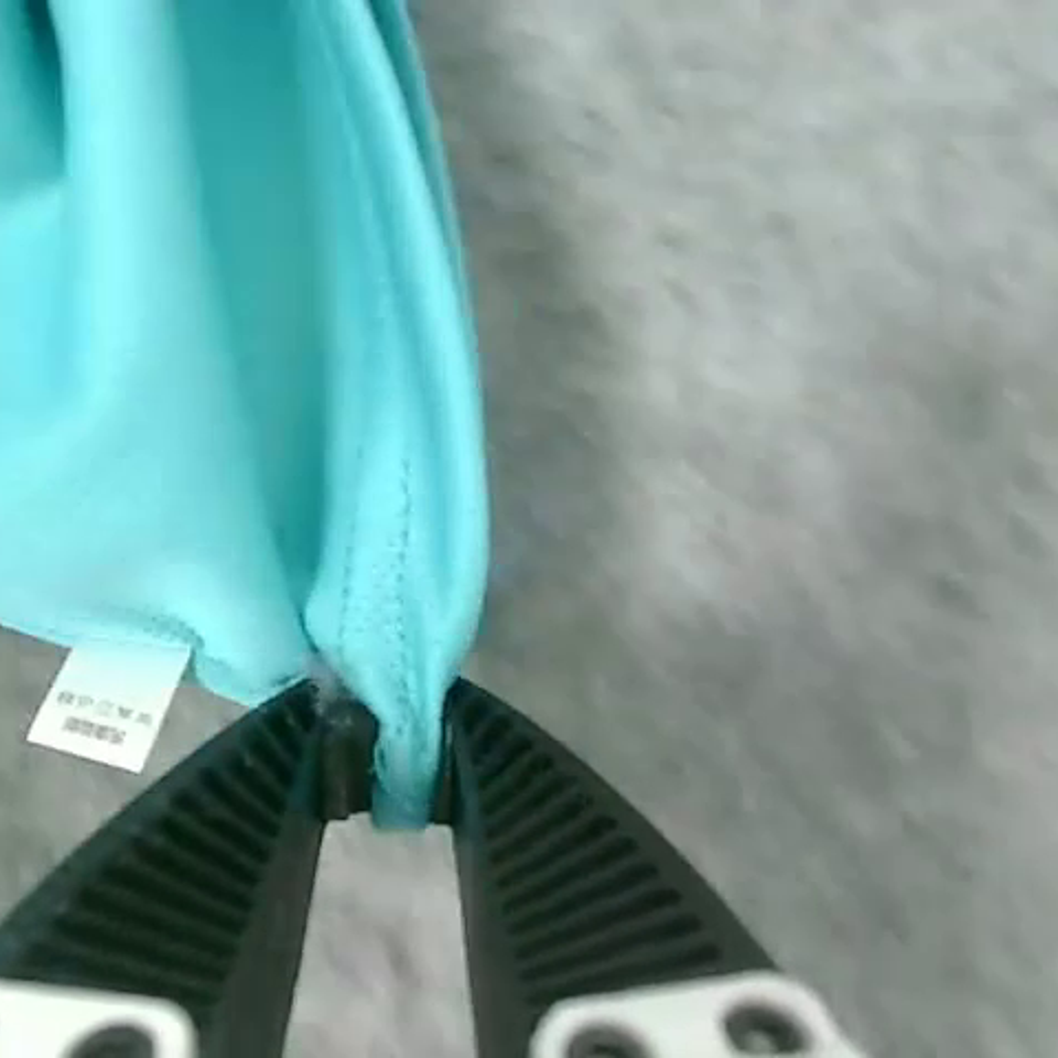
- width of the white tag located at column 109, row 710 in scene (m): 0.018
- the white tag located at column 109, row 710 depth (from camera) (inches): 6.1
